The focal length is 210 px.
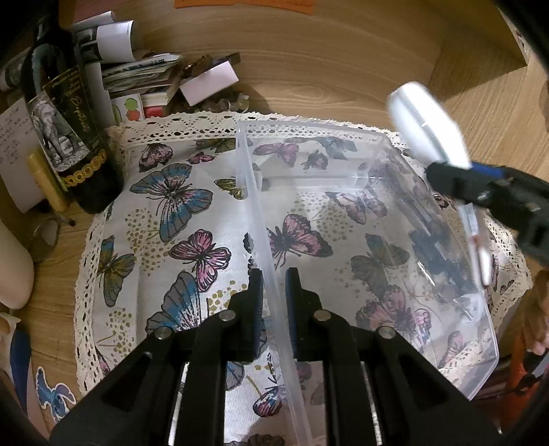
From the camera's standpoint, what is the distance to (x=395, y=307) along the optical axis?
0.521ft

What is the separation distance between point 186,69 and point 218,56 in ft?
0.229

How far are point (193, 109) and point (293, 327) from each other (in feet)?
0.861

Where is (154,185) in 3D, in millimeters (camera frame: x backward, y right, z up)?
(-195, -126, 39)

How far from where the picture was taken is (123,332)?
4.44 inches

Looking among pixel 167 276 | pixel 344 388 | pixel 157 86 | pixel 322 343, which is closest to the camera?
pixel 344 388

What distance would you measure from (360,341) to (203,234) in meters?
0.149

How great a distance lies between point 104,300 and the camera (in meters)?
0.124

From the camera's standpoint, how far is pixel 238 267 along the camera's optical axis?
0.164 m

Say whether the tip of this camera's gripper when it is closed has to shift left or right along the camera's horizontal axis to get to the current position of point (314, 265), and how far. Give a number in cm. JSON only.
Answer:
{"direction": "right", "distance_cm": 3.5}

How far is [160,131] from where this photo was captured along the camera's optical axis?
0.687ft

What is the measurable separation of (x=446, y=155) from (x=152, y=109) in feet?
0.901

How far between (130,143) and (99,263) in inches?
5.77

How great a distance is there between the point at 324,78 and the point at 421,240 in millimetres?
304

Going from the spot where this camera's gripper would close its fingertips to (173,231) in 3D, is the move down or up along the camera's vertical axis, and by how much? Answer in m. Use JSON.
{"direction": "up", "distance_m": 0.026}

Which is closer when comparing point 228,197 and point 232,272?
point 232,272

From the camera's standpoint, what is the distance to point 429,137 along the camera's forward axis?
87 mm

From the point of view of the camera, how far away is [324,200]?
0.222 meters

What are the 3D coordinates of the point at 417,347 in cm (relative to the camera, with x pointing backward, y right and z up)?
(-13.5, 13.2, -11.6)

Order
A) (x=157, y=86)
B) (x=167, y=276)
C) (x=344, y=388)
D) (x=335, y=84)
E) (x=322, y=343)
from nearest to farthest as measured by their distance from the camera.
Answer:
1. (x=344, y=388)
2. (x=322, y=343)
3. (x=167, y=276)
4. (x=157, y=86)
5. (x=335, y=84)

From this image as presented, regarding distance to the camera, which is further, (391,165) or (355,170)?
(355,170)

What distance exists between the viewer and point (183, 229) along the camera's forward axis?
17.7cm

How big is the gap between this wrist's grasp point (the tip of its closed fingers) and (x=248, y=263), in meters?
0.042

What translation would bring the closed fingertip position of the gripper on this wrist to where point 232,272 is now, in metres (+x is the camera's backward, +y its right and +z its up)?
(-0.029, -0.033, -0.005)

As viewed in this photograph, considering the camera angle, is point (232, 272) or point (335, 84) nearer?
point (232, 272)

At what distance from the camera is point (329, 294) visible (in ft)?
0.529

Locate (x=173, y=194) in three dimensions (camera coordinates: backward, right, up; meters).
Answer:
(-0.196, -0.102, 0.028)
